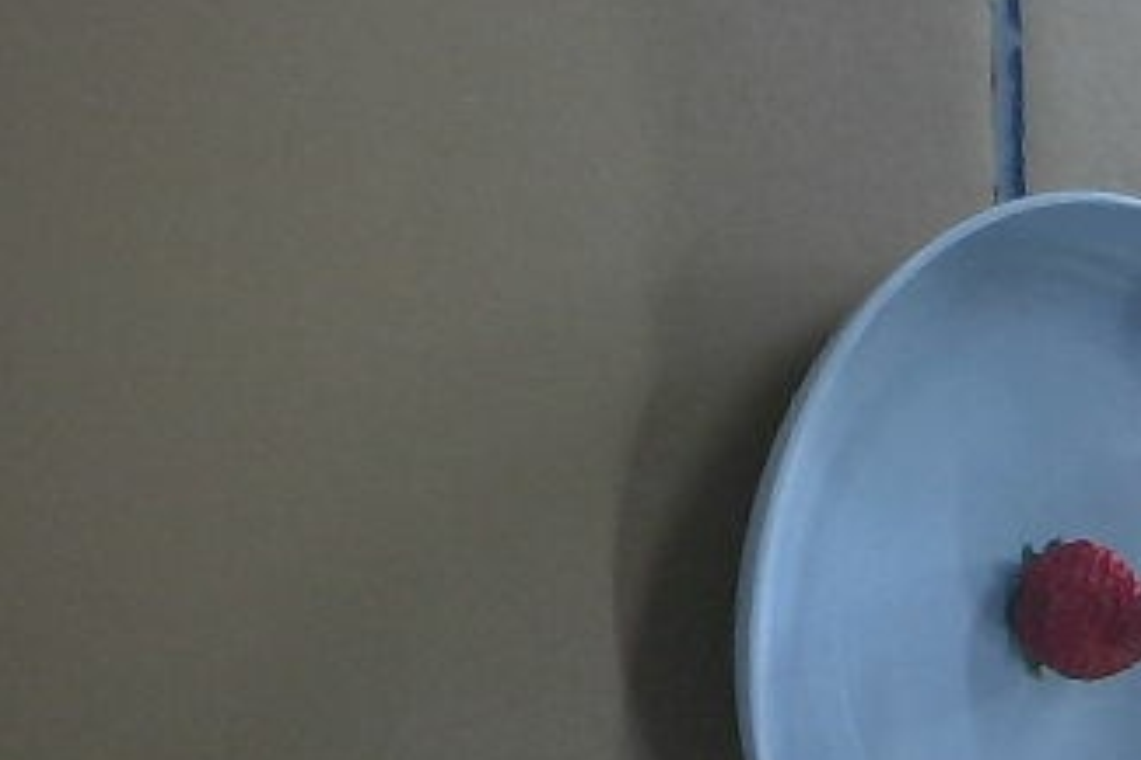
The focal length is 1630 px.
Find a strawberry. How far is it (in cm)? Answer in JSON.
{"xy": [1079, 607], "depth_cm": 36.8}
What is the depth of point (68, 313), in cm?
28.4
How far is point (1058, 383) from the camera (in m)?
0.390
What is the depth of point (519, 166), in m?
0.330
